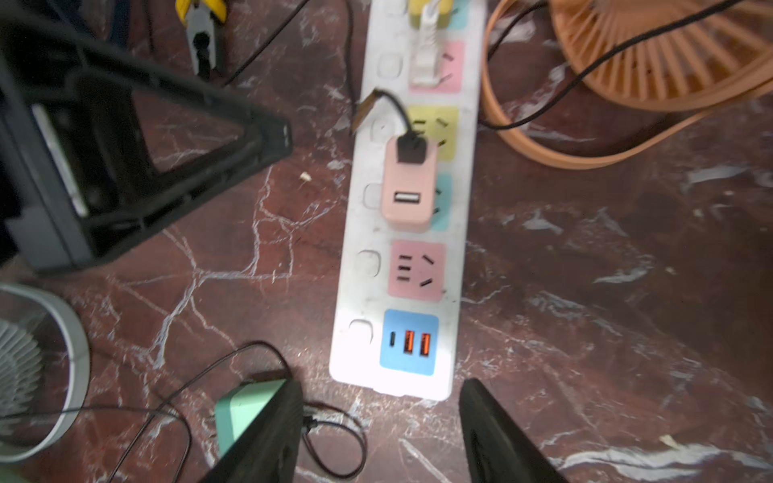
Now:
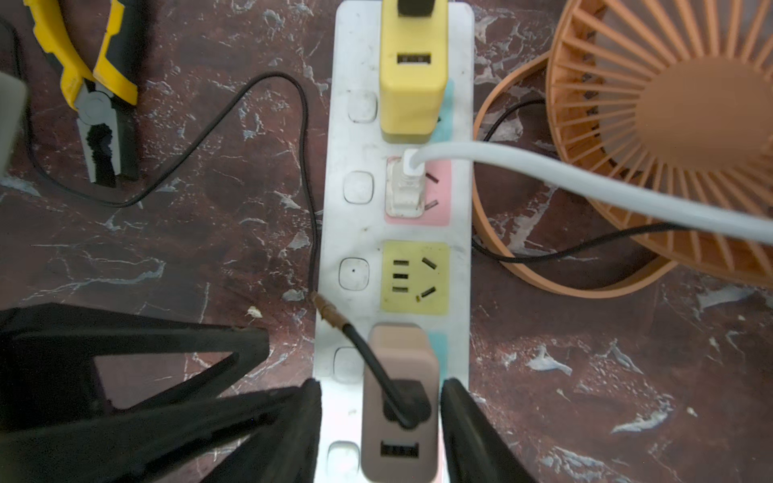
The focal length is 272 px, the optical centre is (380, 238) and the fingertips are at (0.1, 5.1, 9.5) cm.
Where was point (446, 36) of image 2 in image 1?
out of view
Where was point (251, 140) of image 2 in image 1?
[308, 46]
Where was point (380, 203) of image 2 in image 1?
[405, 76]
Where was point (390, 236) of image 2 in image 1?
[412, 100]
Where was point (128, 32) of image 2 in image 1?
out of view
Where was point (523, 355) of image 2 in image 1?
[520, 217]
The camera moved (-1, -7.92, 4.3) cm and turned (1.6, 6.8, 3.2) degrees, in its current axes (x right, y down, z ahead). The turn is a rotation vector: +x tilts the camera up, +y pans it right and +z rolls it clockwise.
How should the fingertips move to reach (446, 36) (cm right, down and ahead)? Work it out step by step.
Same point in image 1: out of view, so can't triangulate
Depth ≈ 10.0 cm
Right of the camera ≈ 2.4 cm
Down from the camera ≈ -7.0 cm
From the fingertips = (right, down, depth) − fingertips = (2.4, -7.0, 10.0) − (0.1, 5.1, 9.5) = (2.3, -12.1, 0.5) cm
Is that point where the fingertips would close? no
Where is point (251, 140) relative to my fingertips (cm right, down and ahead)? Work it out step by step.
Same point in image 1: (308, 46)
Lens distortion: small, but non-square pixels can throw off triangulation
Depth ≈ 17.9 cm
Right of the camera ≈ -8.5 cm
Down from the camera ≈ -6.1 cm
From the fingertips = (right, down, depth) − fingertips = (-8.5, -6.1, 17.9) − (0.1, 5.1, 9.5) = (-8.6, -11.2, 8.4) cm
Is that point where the fingertips would close? no
